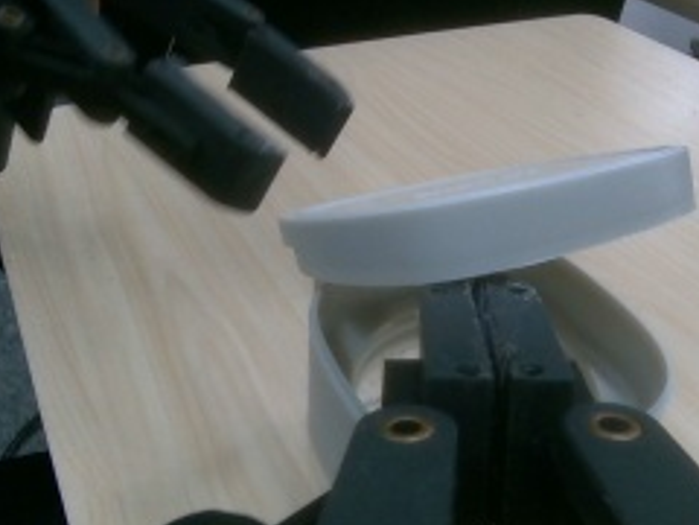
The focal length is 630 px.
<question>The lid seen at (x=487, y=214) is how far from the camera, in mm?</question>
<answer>Maybe 98 millimetres.</answer>
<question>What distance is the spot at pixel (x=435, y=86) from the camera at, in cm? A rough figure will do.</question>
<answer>I'd say 49 centimetres.</answer>
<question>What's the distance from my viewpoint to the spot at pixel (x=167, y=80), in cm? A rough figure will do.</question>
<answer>Depth: 16 centimetres.</answer>
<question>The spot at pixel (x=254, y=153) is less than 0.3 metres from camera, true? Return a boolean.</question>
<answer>True</answer>
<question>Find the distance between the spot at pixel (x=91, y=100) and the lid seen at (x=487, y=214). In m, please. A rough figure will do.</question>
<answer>Looks like 0.11 metres.</answer>
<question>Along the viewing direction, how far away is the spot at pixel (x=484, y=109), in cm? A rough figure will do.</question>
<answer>Looks like 46 centimetres.</answer>
